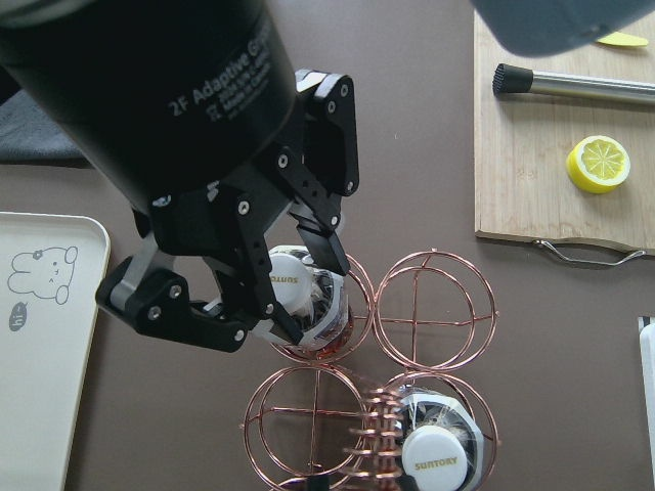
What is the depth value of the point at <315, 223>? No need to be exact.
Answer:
around 0.25 metres
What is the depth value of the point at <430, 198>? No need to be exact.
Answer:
around 0.51 metres
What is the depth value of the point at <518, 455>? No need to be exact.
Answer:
around 0.44 metres
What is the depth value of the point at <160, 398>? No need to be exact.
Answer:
around 0.44 metres
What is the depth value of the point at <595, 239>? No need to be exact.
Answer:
around 0.49 metres
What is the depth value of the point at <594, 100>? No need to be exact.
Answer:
around 0.54 metres
